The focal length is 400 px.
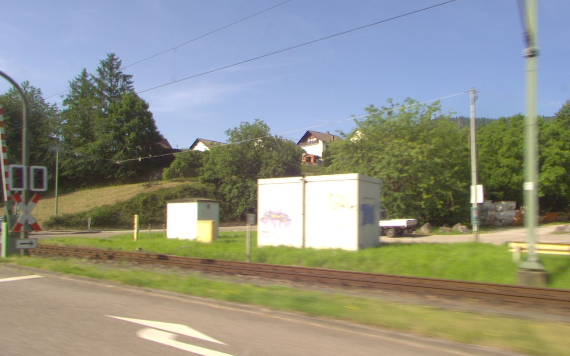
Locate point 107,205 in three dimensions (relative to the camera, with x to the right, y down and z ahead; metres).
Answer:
(-21.14, 3.28, 49.53)

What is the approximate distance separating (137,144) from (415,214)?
45.2 metres

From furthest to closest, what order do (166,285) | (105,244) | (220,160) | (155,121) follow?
(155,121), (220,160), (105,244), (166,285)

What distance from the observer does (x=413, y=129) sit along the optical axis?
37463 millimetres

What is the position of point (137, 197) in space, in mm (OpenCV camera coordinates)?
(-18558, 2452, 52201)

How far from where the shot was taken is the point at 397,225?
32386 mm

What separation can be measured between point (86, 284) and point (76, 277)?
2.58 feet

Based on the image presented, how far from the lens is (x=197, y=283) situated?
7878 mm

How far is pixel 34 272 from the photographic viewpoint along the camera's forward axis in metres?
10.5

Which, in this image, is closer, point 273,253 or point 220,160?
point 273,253

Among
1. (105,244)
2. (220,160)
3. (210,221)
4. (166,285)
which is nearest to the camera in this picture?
(166,285)

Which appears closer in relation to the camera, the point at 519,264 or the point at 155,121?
the point at 519,264

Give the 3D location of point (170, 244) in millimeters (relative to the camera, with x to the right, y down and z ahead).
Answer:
(-5752, 3221, 20461)

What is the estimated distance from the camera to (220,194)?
191 ft

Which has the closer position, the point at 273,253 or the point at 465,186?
the point at 273,253

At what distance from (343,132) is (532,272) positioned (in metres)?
30.2

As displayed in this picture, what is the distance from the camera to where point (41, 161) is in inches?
2599

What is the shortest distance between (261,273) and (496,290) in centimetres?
549

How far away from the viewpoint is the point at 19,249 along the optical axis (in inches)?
571

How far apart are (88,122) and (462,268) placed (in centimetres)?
6749

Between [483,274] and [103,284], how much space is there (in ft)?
31.8

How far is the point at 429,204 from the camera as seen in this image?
3811 cm

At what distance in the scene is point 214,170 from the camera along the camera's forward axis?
60016 millimetres
